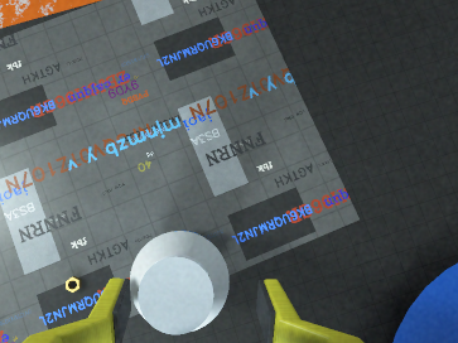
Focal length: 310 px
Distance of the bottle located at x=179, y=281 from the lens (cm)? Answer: 12.3
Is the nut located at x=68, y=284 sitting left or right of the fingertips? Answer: left
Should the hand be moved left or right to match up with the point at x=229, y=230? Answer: right
